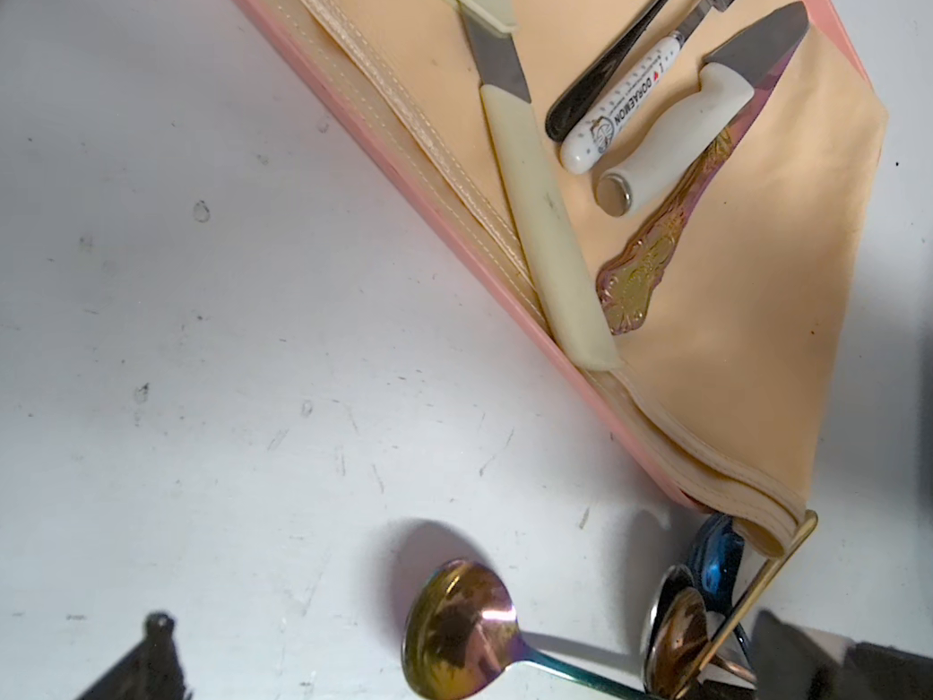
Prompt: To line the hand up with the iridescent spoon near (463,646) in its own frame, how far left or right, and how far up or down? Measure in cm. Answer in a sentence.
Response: To center the iridescent spoon near (463,646) on the tool axis, the gripper moves 0.2 cm to the left and 8.4 cm down.

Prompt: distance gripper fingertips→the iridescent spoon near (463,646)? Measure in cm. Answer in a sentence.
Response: From the end effector fingertips to the iridescent spoon near (463,646) it is 10.4 cm.

